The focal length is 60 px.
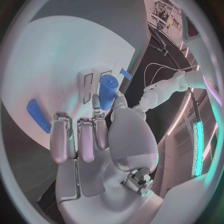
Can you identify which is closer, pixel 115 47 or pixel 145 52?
pixel 115 47

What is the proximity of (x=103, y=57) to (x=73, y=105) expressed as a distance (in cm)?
10.0

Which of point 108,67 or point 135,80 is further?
point 135,80

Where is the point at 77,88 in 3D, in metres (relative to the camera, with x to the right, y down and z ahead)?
(-0.058, -0.033, 0.101)

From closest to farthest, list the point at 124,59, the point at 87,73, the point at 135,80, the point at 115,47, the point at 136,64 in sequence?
the point at 87,73, the point at 115,47, the point at 124,59, the point at 136,64, the point at 135,80

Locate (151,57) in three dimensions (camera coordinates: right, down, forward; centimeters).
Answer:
(42.3, -44.0, 45.7)

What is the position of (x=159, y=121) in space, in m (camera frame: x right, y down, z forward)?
(0.825, 0.132, 0.852)

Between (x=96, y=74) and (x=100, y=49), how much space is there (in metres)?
0.040

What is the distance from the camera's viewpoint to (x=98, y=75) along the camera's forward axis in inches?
4.37

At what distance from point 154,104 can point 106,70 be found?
0.330 m

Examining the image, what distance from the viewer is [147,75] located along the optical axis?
1.813 feet

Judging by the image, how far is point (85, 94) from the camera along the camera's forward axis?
0.113 m

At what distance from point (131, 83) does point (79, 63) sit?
70.2 centimetres

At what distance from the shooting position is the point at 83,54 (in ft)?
0.238

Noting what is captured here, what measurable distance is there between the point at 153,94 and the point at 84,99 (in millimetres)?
354

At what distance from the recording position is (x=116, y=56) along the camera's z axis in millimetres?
143

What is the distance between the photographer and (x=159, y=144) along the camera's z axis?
4.278 ft

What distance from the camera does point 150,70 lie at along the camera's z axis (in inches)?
20.42

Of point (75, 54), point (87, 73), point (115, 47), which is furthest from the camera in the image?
point (115, 47)

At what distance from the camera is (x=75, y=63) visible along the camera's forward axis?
0.072 meters

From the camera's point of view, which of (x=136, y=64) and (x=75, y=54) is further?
(x=136, y=64)

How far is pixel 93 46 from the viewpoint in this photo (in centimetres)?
7.7

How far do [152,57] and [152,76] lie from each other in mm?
162
